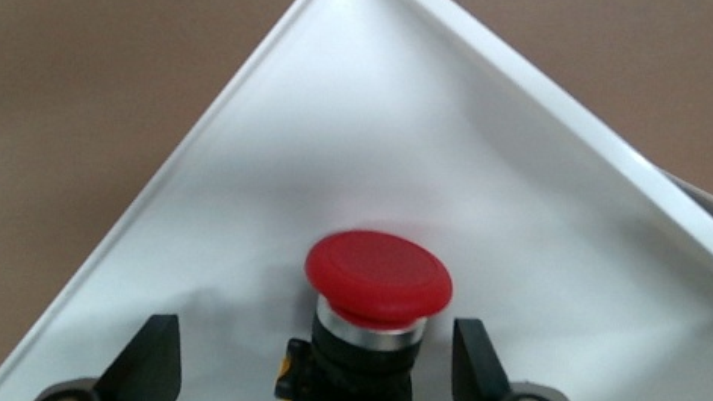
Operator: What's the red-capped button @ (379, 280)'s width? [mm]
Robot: Around 27 millimetres, I'd say.
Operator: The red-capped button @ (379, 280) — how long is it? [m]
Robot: I'd put the red-capped button @ (379, 280) at 0.039 metres.
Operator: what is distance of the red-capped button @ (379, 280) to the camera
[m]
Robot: I'd say 0.150 metres.
